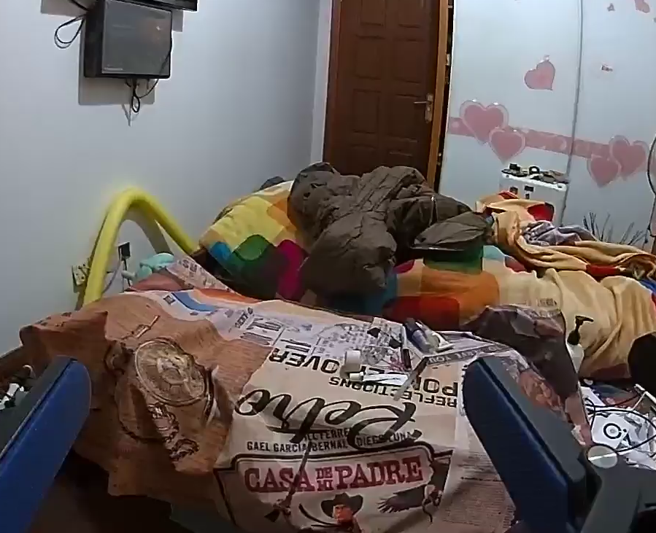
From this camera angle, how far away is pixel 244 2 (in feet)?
6.763

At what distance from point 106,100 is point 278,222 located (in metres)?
0.822

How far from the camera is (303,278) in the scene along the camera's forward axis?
1.005m

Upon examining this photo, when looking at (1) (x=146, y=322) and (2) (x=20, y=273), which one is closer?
(1) (x=146, y=322)

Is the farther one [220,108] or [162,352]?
[220,108]

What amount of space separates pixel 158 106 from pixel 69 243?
691mm

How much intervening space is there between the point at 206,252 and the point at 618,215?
2.339 metres

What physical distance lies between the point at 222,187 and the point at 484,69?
161.5cm

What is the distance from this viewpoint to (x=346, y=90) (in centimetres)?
318.8

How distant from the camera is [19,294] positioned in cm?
120.7

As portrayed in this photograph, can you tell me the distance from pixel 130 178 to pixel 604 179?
2.492 metres

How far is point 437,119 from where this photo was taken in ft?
8.046

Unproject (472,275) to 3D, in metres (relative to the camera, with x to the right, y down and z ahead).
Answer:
(0.336, 0.025, 1.006)

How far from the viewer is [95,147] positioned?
1402 mm

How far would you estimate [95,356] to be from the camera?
674mm

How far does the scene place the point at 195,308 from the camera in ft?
2.887

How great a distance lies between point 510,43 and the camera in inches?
85.47

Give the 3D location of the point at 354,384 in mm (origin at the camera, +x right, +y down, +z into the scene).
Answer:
(46, 190, 705)

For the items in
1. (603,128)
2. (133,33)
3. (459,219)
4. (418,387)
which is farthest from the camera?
(603,128)

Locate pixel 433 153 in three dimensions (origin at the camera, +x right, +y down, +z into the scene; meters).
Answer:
(0.626, -0.652, 2.527)

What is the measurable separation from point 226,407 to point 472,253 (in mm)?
685

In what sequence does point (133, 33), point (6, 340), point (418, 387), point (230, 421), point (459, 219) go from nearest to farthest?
point (230, 421)
point (418, 387)
point (459, 219)
point (6, 340)
point (133, 33)

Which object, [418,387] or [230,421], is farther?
[418,387]
